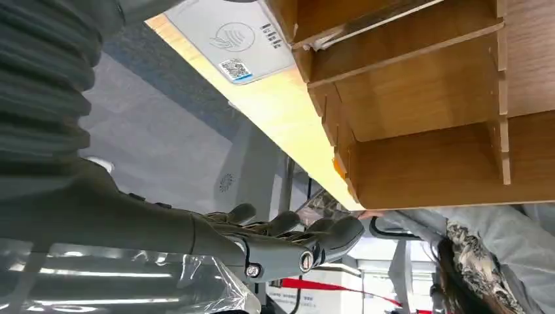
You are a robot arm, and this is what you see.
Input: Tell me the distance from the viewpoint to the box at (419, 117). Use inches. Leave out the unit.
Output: 8.5
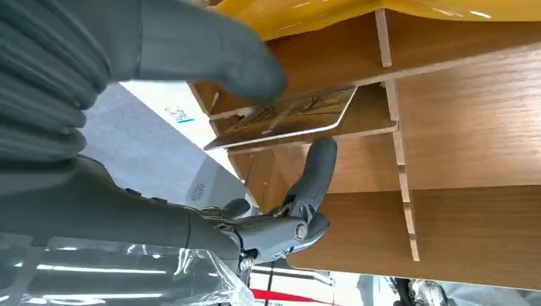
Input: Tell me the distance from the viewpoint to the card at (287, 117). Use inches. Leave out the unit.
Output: 4.3
